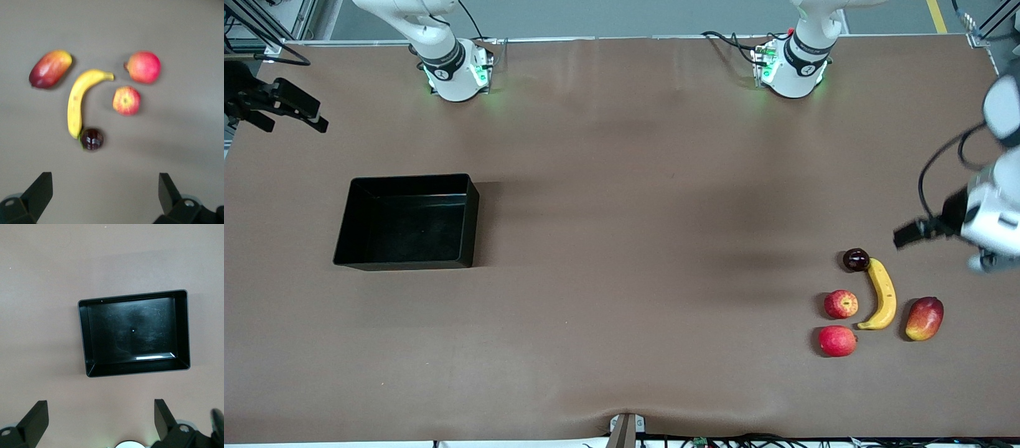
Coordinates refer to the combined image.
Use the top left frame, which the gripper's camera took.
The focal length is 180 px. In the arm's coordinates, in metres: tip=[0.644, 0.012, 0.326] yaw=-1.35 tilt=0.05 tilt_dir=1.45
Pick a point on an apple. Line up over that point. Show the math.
Apple: at (126, 100)
Where the gripper would land: (119, 128)
Offset right in the image ≈ 0.022 m
Offset up in the image ≈ 0.076 m
Image right, in the arm's axes = (cos(yaw), sin(yaw)) = (cos(-1.35), sin(-1.35)) = (0.219, -0.976)
Image up, in the arm's axes = (-sin(yaw), cos(yaw)) = (0.976, 0.219)
Move = offset right × image right + offset up × image up = 0.022 × (0.219, -0.976) + 0.076 × (0.976, 0.219) = (0.079, -0.005) m
New position = tip + move = (0.644, 0.012) + (0.079, -0.005) = (0.723, 0.007) m
Length of the move = √(0.079² + (-0.005)²) = 0.079 m
Lined up before the move (within 0.02 m)? 0.079 ≥ 0.02, so no
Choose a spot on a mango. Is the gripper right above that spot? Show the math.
Mango: at (49, 68)
Where the gripper would land: (119, 128)
Offset right in the image ≈ -0.160 m
Offset up in the image ≈ 0.154 m
Image right, in the arm's axes = (cos(yaw), sin(yaw)) = (cos(-1.35), sin(-1.35)) = (0.219, -0.976)
Image up, in the arm's axes = (-sin(yaw), cos(yaw)) = (0.976, 0.219)
Move = offset right × image right + offset up × image up = -0.160 × (0.219, -0.976) + 0.154 × (0.976, 0.219) = (0.115, 0.190) m
New position = tip + move = (0.644, 0.012) + (0.115, 0.190) = (0.759, 0.202) m
Length of the move = √(0.115² + 0.190²) = 0.222 m
Lined up (within 0.02 m)? 0.222 ≥ 0.02, so no
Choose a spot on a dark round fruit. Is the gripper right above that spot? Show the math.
Dark round fruit: at (91, 138)
Where the gripper would land: (119, 128)
Offset right in the image ≈ -0.065 m
Offset up in the image ≈ -0.017 m
Image right, in the arm's axes = (cos(yaw), sin(yaw)) = (cos(-1.35), sin(-1.35)) = (0.219, -0.976)
Image up, in the arm's axes = (-sin(yaw), cos(yaw)) = (0.976, 0.219)
Move = offset right × image right + offset up × image up = -0.065 × (0.219, -0.976) + (-0.017) × (0.976, 0.219) = (-0.031, 0.060) m
New position = tip + move = (0.644, 0.012) + (-0.031, 0.060) = (0.613, 0.072) m
Length of the move = √((-0.031)² + 0.060²) = 0.068 m
Lined up (within 0.02 m)? 0.068 ≥ 0.02, so no
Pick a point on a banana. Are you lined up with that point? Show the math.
Banana: at (79, 101)
Where the gripper would land: (119, 128)
Offset right in the image ≈ -0.097 m
Offset up in the image ≈ 0.074 m
Image right, in the arm's axes = (cos(yaw), sin(yaw)) = (cos(-1.35), sin(-1.35)) = (0.219, -0.976)
Image up, in the arm's axes = (-sin(yaw), cos(yaw)) = (0.976, 0.219)
Move = offset right × image right + offset up × image up = -0.097 × (0.219, -0.976) + 0.074 × (0.976, 0.219) = (0.051, 0.111) m
New position = tip + move = (0.644, 0.012) + (0.051, 0.111) = (0.695, 0.123) m
Length of the move = √(0.051² + 0.111²) = 0.122 m
Lined up (within 0.02 m)? 0.122 ≥ 0.02, so no
